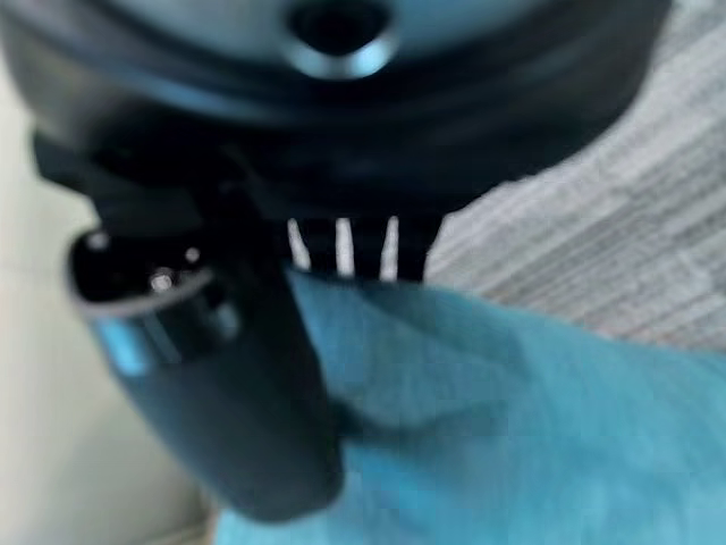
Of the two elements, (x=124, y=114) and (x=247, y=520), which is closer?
(x=124, y=114)

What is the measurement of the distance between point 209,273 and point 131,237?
0.017 meters

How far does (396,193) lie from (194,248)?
0.044 metres

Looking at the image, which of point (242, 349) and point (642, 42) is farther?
point (242, 349)

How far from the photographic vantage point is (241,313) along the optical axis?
0.249ft

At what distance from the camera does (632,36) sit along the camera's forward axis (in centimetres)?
4.3

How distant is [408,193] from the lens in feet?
0.199

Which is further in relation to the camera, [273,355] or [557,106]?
[273,355]

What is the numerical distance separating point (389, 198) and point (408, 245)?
74 mm

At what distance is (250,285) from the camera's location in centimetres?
8.0

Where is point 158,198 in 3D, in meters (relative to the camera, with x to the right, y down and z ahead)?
(-0.036, -0.015, 0.060)

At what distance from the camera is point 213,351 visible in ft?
0.236

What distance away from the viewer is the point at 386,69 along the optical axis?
41 millimetres

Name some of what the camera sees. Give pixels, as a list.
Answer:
- blue cushion (509, 432)

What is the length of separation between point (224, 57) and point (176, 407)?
2.62 inches

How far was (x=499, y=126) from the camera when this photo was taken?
0.156 ft

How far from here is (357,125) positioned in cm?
4.5

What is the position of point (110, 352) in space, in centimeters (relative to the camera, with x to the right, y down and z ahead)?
(-4.8, 1.3, 6.6)
